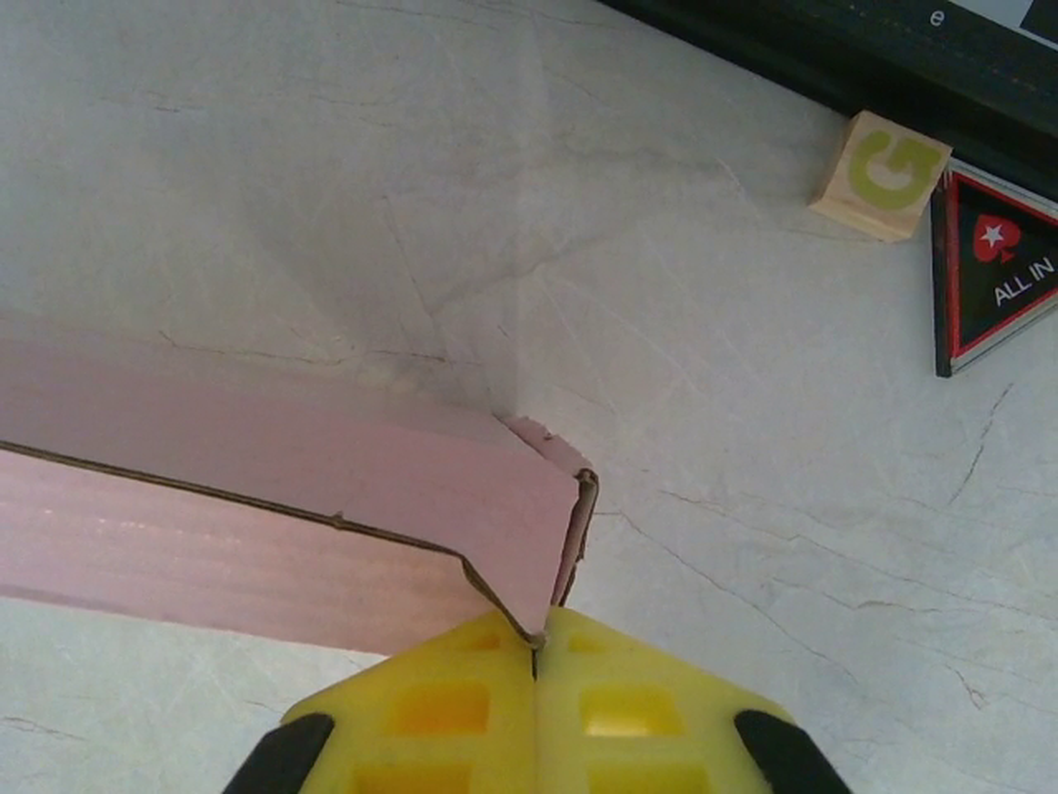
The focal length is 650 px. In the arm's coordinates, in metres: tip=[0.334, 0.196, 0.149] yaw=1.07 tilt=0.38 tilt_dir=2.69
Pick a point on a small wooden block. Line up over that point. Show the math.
Small wooden block: at (883, 177)
Where the gripper would land: (537, 469)
Error right in the image ≈ 0.108 m
Error up in the image ≈ 0.093 m
Image right, in the arm's axes = (cos(yaw), sin(yaw)) = (cos(1.07), sin(1.07)) = (0.480, 0.877)
Image up, in the arm's axes = (-sin(yaw), cos(yaw)) = (-0.877, 0.480)
Move = error right × image right + error up × image up = 0.108 × (0.480, 0.877) + 0.093 × (-0.877, 0.480) = (-0.030, 0.139) m
Target = tip + move = (0.334, 0.196) + (-0.030, 0.139) = (0.304, 0.335) m
Length of the move = √((-0.030)² + 0.139²) = 0.142 m
Lined up to begin with (within 0.02 m)? 0.142 ≥ 0.02, so no
